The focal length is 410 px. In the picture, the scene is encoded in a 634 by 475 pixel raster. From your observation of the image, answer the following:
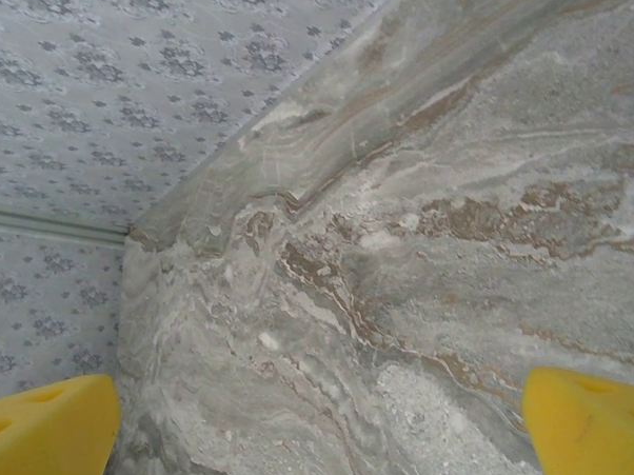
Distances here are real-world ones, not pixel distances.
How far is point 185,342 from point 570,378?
1.655ft

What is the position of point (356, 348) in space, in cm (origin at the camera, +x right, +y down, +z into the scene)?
(3.0, 8.5, 31.8)

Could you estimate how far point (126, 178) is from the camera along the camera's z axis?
0.644m

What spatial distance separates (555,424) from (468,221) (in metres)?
0.197

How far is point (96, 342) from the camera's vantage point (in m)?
0.748

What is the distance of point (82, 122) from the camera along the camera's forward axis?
507 mm

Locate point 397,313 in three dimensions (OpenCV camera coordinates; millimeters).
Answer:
(58, 54, 295)

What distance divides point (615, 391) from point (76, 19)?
466mm

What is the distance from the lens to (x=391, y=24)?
0.351m

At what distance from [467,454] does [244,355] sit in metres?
0.245

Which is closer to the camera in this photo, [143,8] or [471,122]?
[471,122]

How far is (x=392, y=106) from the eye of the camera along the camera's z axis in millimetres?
333

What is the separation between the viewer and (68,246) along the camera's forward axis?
0.765 m

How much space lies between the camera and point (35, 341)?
685mm

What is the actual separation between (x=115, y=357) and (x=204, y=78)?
51.1cm

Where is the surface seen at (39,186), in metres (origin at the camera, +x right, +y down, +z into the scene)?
(-0.439, -0.080, 0.643)

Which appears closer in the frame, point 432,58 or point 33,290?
point 432,58

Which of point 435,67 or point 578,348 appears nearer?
point 578,348

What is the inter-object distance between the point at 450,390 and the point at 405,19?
0.288m

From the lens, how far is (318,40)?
419mm

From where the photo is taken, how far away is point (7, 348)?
2.158 ft

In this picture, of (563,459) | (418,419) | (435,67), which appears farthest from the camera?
(435,67)

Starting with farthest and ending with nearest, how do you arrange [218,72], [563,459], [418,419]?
[218,72] > [418,419] > [563,459]
